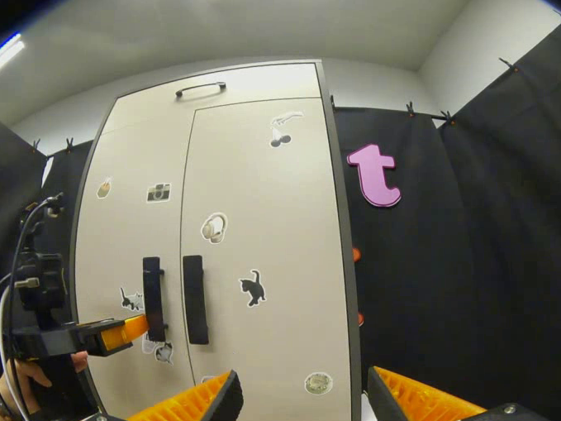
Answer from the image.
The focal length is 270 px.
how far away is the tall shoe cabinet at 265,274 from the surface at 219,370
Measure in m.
My estimate is 0.190m.
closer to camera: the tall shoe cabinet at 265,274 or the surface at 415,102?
The tall shoe cabinet at 265,274 is in front.
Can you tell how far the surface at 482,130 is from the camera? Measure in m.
It's 0.790m away.
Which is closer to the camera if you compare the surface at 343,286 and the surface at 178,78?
The surface at 343,286, I think.
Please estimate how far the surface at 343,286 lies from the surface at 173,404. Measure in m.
Close to 0.313m.
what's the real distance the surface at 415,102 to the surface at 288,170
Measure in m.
It's about 1.791m.
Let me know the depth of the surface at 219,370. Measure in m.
Somewhere near 0.326m.
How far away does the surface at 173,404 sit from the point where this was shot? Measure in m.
Roughly 0.084m from the viewpoint.
